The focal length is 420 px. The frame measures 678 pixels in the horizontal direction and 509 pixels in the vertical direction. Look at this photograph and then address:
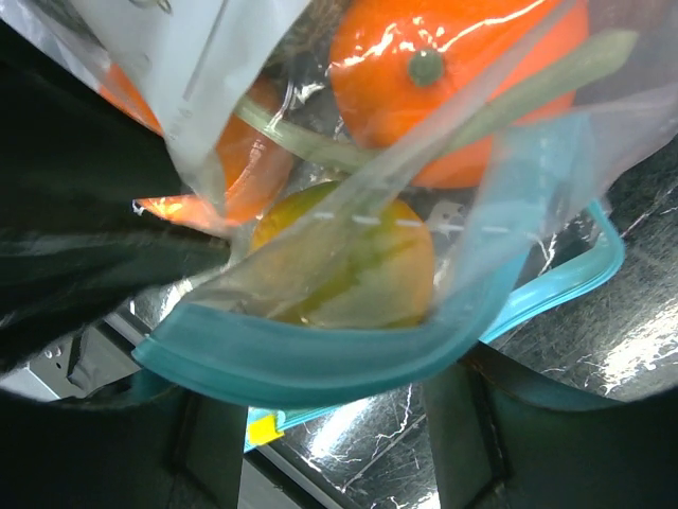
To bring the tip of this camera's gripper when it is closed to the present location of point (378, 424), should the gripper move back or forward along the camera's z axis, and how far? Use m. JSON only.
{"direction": "forward", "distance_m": 0.089}

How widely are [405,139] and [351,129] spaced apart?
0.017 meters

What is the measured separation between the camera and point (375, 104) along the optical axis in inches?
4.43

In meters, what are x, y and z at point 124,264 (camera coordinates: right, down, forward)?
(-0.057, 0.001, 0.107)

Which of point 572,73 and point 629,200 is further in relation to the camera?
point 629,200

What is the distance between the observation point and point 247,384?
0.243 ft

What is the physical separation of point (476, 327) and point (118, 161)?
10.4cm

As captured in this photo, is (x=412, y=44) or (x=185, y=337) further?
(x=412, y=44)

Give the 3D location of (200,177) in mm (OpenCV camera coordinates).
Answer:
(-42, -24, 121)

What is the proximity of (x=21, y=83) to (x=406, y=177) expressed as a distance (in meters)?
0.093

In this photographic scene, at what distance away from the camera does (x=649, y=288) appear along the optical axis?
0.512 ft

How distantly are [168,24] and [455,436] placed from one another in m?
0.108

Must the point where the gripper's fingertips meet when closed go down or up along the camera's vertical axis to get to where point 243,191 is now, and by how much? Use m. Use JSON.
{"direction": "up", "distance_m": 0.041}

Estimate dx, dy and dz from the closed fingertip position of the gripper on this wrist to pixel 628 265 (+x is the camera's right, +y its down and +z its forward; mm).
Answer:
(111, -17, 7)

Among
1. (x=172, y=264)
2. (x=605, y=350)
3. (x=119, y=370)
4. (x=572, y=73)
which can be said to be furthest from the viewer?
(x=119, y=370)

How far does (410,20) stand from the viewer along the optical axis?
0.332 ft

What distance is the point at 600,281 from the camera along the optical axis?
162mm

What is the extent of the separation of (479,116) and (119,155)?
0.096 meters

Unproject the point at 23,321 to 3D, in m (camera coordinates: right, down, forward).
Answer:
(-0.085, 0.017, 0.108)

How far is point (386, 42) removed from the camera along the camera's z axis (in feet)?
0.343

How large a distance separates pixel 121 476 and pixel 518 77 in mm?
110

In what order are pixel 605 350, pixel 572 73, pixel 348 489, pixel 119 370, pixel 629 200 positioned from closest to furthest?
1. pixel 572 73
2. pixel 629 200
3. pixel 605 350
4. pixel 348 489
5. pixel 119 370

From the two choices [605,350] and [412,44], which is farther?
[605,350]

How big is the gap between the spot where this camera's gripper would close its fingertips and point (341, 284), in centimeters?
4.2

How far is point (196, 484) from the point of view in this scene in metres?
0.079

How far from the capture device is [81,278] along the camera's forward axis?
103 millimetres

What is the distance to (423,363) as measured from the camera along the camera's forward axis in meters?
0.085
